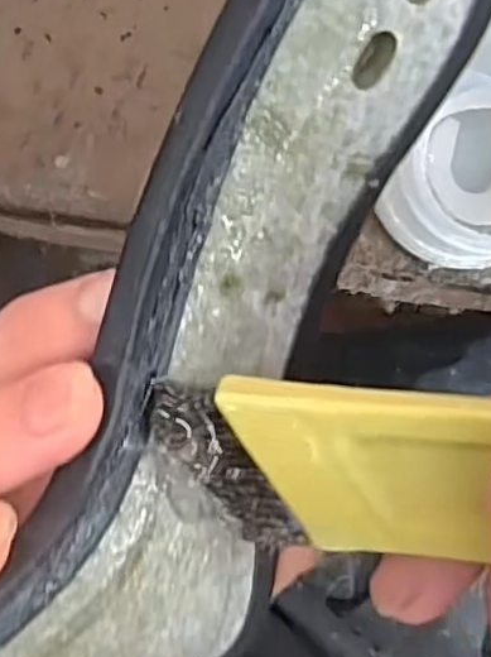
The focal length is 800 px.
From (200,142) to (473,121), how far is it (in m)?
0.268

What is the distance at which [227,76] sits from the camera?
0.135 metres

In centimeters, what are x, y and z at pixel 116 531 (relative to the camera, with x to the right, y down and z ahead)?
(-2.4, 3.6, 15.0)

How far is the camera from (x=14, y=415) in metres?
0.141

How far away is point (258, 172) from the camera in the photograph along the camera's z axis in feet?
0.479

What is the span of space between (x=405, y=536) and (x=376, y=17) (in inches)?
3.71

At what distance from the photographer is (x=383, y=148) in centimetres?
16.1

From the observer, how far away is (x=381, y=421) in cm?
14.3

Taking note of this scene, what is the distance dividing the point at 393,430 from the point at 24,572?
6.8 centimetres

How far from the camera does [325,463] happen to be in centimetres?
14.8

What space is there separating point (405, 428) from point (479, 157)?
0.881ft

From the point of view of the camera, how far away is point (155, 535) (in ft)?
0.504

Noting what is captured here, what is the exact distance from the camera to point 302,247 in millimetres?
161

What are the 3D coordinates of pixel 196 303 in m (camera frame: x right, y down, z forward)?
(-0.009, -0.005, 0.150)

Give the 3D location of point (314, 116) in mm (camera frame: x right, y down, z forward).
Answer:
(13, -40, 145)

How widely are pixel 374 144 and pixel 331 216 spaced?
0.055 feet

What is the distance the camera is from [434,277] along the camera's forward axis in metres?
0.404
